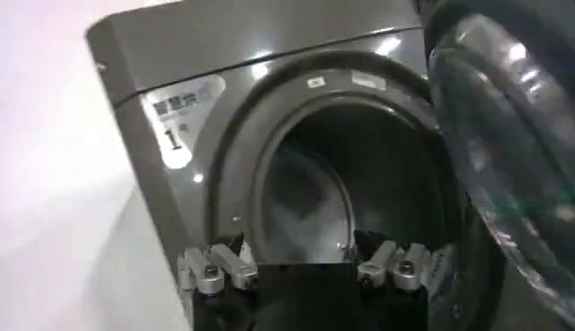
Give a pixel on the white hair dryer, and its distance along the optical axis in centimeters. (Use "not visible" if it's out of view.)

not visible

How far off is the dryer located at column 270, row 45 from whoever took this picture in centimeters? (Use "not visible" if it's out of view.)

Approximately 51.2 cm

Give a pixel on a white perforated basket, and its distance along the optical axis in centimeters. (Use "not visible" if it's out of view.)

not visible

